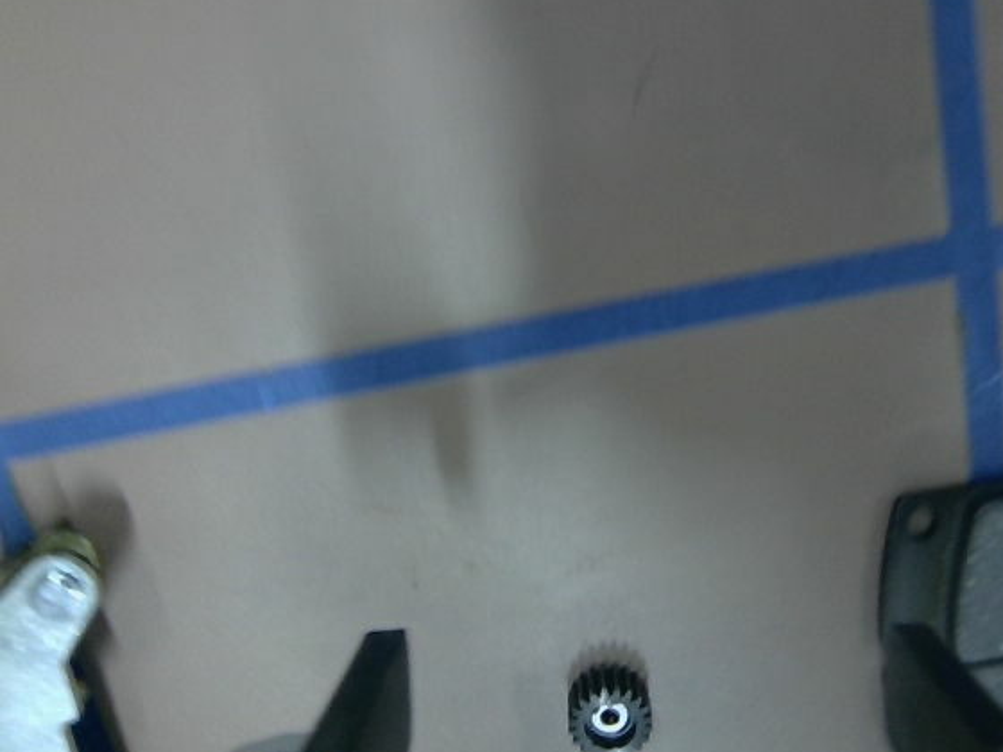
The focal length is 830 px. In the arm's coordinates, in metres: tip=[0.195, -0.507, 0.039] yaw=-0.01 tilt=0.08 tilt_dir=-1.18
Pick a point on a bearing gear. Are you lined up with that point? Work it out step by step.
Bearing gear: pixel (611, 715)
Spot straight below the gripper: (622, 544)
Error right in the image ≈ -0.004 m
Error up in the image ≈ -0.046 m
Image right, in the arm's axes = (cos(yaw), sin(yaw)) = (cos(-0.01), sin(-0.01)) = (1.000, -0.010)
Image up, in the arm's axes = (-sin(yaw), cos(yaw)) = (0.010, 1.000)
Move = error right × image right + error up × image up = -0.004 × (1.000, -0.010) + (-0.046) × (0.010, 1.000) = (-0.004, -0.046) m
Goal = tip + move = (0.195, -0.507) + (-0.004, -0.046) = (0.191, -0.553) m
Length of the move = √((-0.004)² + (-0.046)²) = 0.046 m
Lined up (within 0.02 m)? 0.046 ≥ 0.02, so no
